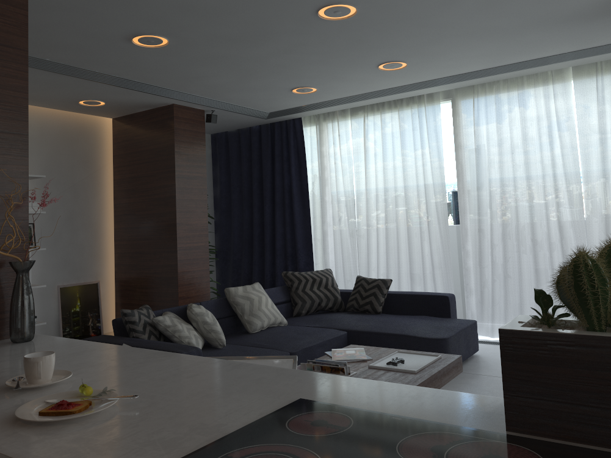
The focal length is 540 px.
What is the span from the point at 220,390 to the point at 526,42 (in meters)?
3.77

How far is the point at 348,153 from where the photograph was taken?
250 inches

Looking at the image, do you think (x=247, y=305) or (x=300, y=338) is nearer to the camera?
(x=300, y=338)

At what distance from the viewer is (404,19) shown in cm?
353

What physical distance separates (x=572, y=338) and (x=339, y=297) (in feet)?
15.0

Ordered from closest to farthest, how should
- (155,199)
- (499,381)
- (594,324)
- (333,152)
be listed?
(594,324), (499,381), (155,199), (333,152)

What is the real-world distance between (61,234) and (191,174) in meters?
1.52

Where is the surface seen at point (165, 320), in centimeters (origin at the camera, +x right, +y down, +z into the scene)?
(-99, 64, 386)

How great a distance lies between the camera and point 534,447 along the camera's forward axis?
1042 mm

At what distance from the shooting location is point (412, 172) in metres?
5.95

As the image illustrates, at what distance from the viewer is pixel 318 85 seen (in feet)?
16.8

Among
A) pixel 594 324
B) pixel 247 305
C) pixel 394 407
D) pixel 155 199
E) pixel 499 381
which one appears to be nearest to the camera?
pixel 594 324

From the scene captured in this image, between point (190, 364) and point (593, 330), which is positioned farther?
point (190, 364)

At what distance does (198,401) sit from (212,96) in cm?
436

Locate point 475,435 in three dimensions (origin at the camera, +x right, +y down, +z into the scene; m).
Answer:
(0.34, 0.41, 1.11)

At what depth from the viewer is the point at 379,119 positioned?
6150 millimetres

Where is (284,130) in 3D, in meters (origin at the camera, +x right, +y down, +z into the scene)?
(-0.26, -1.25, 6.79)

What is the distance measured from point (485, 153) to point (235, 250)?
3485 mm

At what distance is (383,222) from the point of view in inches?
243

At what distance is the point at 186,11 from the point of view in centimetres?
323

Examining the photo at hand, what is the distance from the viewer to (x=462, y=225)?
569cm

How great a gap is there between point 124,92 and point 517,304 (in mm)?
4295

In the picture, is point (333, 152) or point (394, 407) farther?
point (333, 152)
